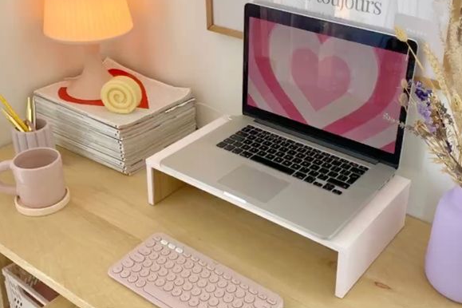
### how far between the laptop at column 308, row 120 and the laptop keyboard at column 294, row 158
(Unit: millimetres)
91 mm.

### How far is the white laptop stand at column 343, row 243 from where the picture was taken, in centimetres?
141.0 cm.

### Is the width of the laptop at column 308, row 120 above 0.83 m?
No.

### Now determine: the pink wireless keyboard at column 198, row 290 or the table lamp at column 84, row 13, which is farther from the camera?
The table lamp.

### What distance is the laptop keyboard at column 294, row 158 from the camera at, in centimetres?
161.1 cm.

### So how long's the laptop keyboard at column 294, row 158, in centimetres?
24.2 cm.

